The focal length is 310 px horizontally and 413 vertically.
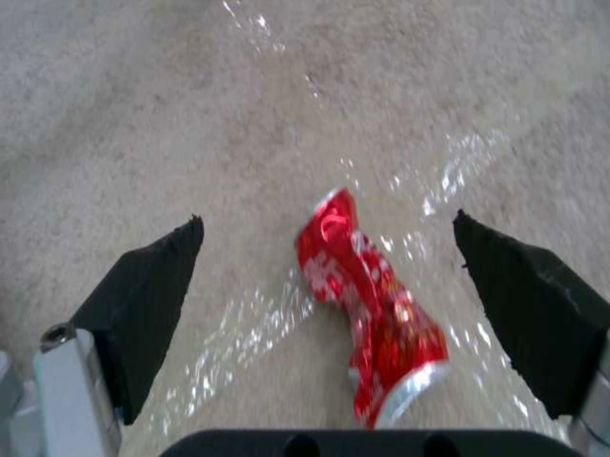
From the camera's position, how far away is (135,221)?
274 millimetres

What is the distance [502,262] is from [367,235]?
0.155 metres

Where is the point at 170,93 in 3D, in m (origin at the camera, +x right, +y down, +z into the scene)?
(-0.146, -0.109, 0.334)

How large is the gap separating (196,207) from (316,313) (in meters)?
0.130

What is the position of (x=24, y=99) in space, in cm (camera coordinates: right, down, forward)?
(-32.4, -11.1, 35.5)

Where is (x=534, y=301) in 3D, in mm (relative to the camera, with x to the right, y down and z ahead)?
(62, 15, 84)

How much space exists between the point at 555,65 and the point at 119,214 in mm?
429

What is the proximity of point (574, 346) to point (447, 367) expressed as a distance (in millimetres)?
104

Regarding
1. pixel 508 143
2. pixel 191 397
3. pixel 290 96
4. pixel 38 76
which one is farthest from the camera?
pixel 38 76

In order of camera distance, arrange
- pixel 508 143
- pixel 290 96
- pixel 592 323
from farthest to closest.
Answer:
pixel 290 96
pixel 508 143
pixel 592 323

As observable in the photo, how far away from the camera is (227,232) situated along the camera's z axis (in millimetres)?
262

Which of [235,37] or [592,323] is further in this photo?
[235,37]

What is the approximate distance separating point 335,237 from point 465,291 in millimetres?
104

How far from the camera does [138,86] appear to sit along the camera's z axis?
1.128 ft

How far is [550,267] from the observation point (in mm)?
84

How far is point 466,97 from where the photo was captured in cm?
29.6

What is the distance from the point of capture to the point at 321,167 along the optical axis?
0.913 feet

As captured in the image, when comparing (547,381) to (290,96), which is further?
(290,96)

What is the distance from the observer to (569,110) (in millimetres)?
280

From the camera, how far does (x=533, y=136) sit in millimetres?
272

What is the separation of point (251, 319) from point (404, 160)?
0.542ft

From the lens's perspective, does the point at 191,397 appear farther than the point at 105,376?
Yes

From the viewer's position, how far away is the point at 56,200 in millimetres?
293
